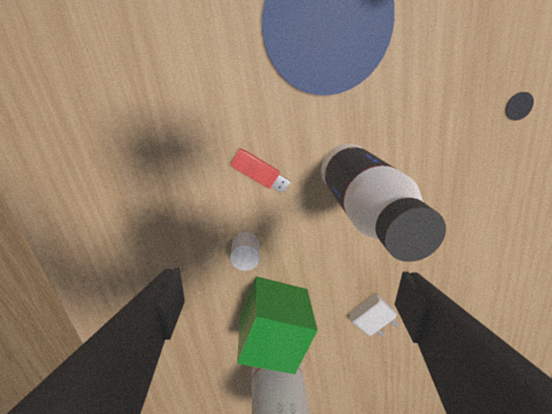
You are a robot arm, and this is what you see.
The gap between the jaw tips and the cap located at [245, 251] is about 14 centimetres.
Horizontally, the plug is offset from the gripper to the right.
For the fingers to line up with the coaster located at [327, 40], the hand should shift 3 centimetres to the right.
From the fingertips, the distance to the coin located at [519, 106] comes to 26 centimetres.
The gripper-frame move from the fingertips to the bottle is 5 centimetres to the right, 1 centimetre up and 5 centimetres forward.
